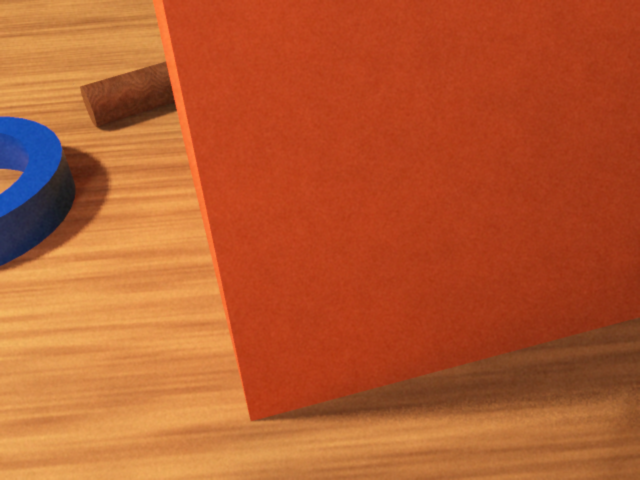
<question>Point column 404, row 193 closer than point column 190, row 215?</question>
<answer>Yes.</answer>
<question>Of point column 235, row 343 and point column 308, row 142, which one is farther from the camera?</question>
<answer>Point column 235, row 343.</answer>
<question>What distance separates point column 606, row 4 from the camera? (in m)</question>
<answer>Approximately 0.175 meters.</answer>
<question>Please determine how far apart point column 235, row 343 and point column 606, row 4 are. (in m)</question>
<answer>Approximately 0.143 meters.</answer>
